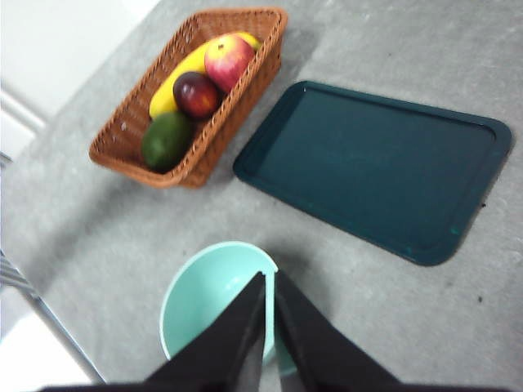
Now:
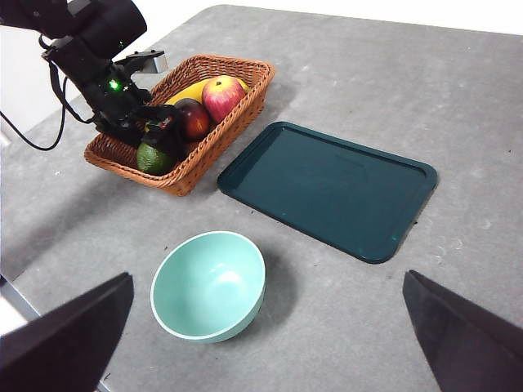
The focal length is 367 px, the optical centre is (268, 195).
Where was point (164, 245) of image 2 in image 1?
[182, 250]
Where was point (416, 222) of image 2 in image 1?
[484, 204]
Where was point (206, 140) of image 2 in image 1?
[211, 122]
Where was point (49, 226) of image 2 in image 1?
[71, 233]
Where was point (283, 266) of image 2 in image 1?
[314, 273]
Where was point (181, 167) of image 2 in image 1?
[185, 162]
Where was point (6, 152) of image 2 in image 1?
[27, 151]
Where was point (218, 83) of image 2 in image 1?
[220, 47]
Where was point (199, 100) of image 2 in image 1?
[202, 70]
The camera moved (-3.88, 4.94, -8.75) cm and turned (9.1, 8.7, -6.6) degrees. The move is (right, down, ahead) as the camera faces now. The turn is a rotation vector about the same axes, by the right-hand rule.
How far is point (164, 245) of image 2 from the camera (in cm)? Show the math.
Same point in image 1: (182, 250)
Lens distortion: small
Corrected for the turn = (182, 250) rotated by (-9.1, -8.7, 6.6) degrees = (106, 301)
Shift in x = 106 - 164 = -58 px
Pixels from centre = 106 - 268 = -162 px
Depth = (focal length × move right - pixels from centre × move ahead) / shift = (367 × (-3.88) - (-162) × (-8.75)) / (-58) = (-1423.96 - 1417.5) / (-58) = -2841.46 / (-58) = 49.0 cm
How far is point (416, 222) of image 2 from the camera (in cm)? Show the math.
Same point in image 1: (484, 204)
Lens distortion: small
Corrected for the turn = (484, 204) rotated by (-9.1, -8.7, 6.6) degrees = (413, 281)
Shift in y = 281 - 222 = 59 px
Pixels from centre = 281 - 195 = 86 px
Depth = (focal length × move down - pixels from centre × move ahead) / shift = (367 × 4.94 - 86 × (-8.75)) / 59 = (1812.98 - (-752.5)) / 59 = 2565.48 / 59 = 43.5 cm
